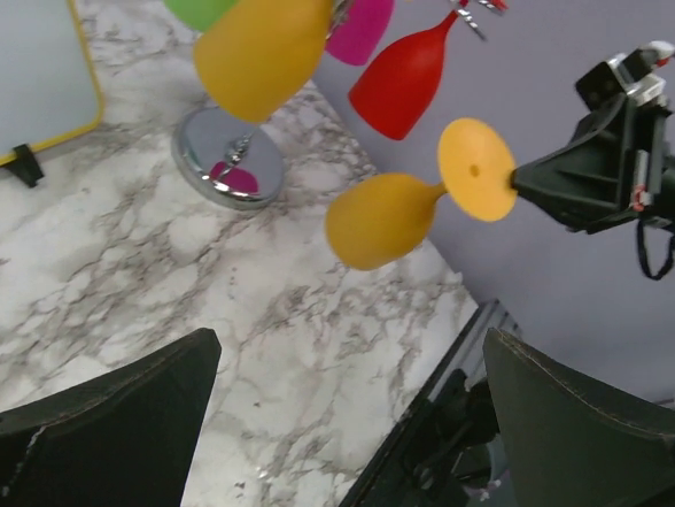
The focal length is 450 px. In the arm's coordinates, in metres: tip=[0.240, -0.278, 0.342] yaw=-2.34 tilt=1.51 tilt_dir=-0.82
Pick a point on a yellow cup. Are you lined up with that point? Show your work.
Yellow cup: pixel (258, 54)
Going straight down, the gripper lands at: (109, 488)
Error right in the picture ≈ -0.033 m (measured in the arm's xy plane; from this camera angle, the point appears right of the landing spot)
Error up in the picture ≈ 0.257 m
Picture right, in the arm's axes = (cos(yaw), sin(yaw)) = (cos(-2.34), sin(-2.34)) = (-0.696, -0.718)
Picture up, in the arm's axes = (-sin(yaw), cos(yaw)) = (0.718, -0.696)
Move = error right * picture right + error up * picture up = -0.033 * (-0.696, -0.718) + 0.257 * (0.718, -0.696) = (0.207, -0.155) m
Goal = tip + move = (0.240, -0.278) + (0.207, -0.155) = (0.447, -0.433) m
Distance to move = sqrt(0.207^2 + (-0.155)^2) = 0.259 m
Lined up (within 0.02 m)? 0.259 >= 0.02, so no
